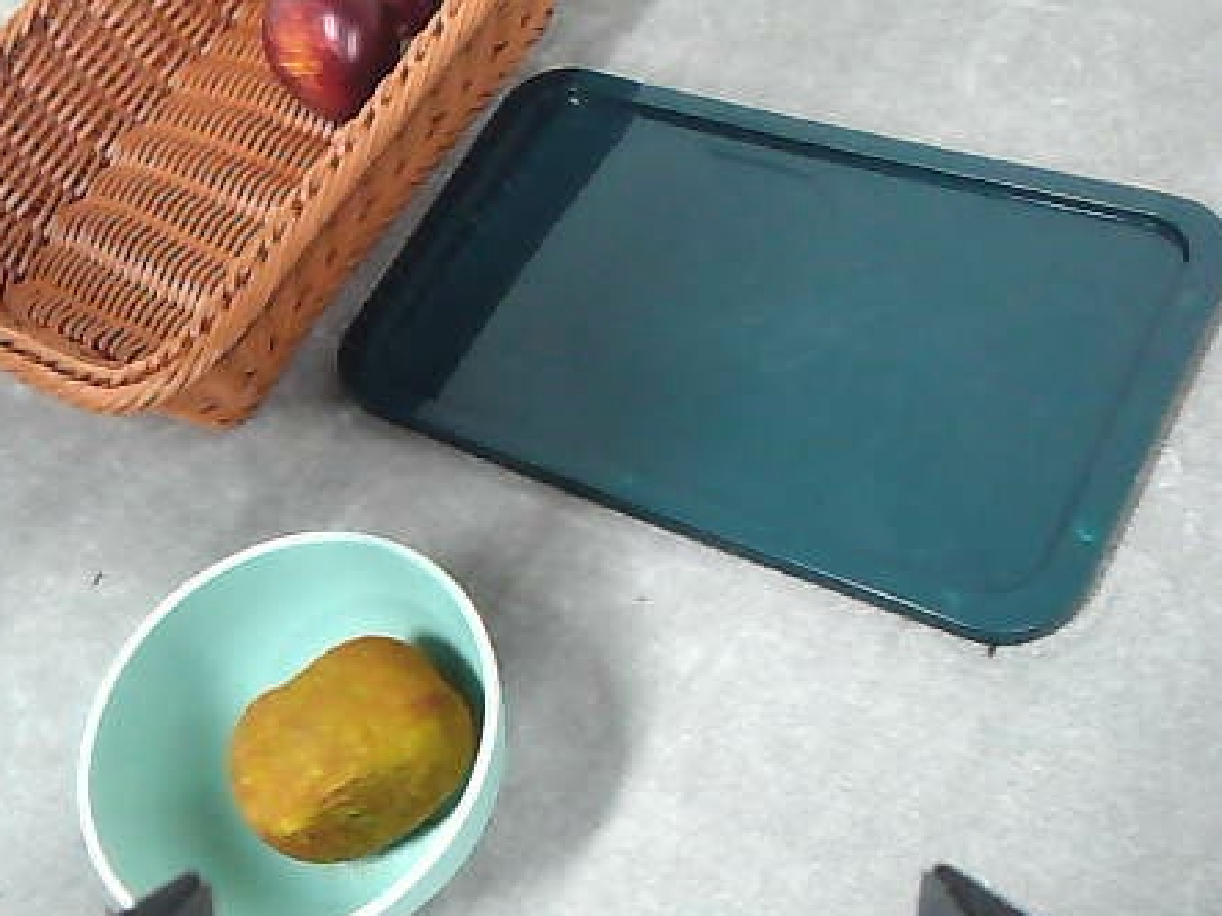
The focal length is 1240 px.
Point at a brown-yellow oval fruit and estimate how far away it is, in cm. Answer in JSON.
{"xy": [351, 754], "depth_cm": 33.8}
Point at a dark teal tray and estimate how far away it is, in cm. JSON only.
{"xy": [878, 365], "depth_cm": 40.0}
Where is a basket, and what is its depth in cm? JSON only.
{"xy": [147, 222], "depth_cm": 50.0}
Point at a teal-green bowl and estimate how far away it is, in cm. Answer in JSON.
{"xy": [277, 602], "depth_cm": 37.7}
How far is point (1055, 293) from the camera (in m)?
0.395
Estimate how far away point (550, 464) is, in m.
0.410
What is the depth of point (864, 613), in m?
0.368
